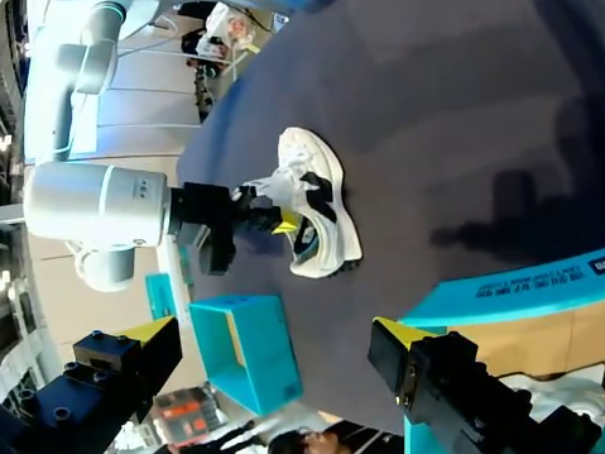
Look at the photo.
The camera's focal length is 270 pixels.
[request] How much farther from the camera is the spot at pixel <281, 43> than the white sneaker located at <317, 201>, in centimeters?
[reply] About 11.2 centimeters.
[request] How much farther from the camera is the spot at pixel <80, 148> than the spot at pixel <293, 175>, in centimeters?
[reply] About 99.2 centimeters.
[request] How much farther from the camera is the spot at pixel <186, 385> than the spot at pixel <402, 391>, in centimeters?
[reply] About 224.2 centimeters.
